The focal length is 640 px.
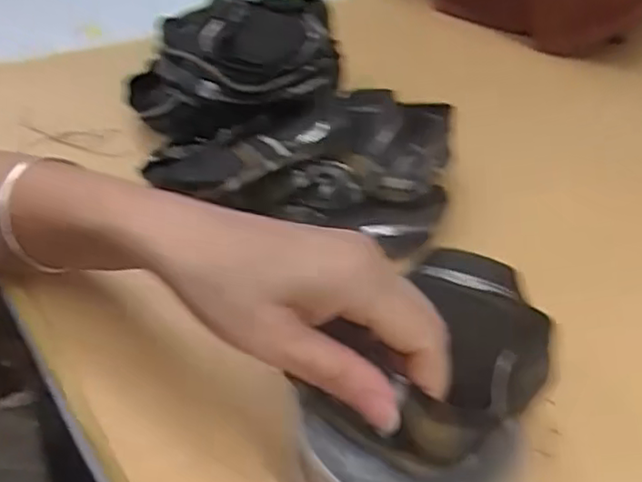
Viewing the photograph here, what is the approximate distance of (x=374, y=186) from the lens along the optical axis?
432 mm

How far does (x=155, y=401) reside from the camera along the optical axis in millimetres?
331

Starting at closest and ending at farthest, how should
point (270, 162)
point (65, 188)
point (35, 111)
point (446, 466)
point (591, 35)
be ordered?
1. point (446, 466)
2. point (65, 188)
3. point (270, 162)
4. point (35, 111)
5. point (591, 35)

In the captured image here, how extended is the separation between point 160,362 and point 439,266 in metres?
0.165

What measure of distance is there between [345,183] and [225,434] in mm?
183

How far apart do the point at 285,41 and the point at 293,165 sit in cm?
12.4

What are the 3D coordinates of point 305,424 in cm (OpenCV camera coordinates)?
(-0.7, 8.0, 27.5)

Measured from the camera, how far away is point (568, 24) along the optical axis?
75.7 centimetres

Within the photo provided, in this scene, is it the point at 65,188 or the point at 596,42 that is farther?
the point at 596,42

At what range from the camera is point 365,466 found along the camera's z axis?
0.261 meters

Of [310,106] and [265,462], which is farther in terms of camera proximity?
[310,106]

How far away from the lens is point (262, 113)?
46.3cm

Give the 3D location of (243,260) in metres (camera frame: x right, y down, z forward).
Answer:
(-0.032, 0.008, 0.256)

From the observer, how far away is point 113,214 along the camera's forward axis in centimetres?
28.2

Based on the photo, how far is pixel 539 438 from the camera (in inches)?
13.36

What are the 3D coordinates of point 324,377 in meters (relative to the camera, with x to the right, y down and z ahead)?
(0.001, 0.055, 0.255)

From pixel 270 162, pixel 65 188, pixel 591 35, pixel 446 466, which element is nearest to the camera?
pixel 446 466

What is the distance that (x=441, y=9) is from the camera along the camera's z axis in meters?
0.778

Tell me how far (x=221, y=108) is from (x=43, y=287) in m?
0.183

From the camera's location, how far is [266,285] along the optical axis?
251 millimetres

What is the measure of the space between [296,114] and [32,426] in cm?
31.4

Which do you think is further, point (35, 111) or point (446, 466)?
point (35, 111)

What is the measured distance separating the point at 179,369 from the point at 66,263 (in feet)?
0.275
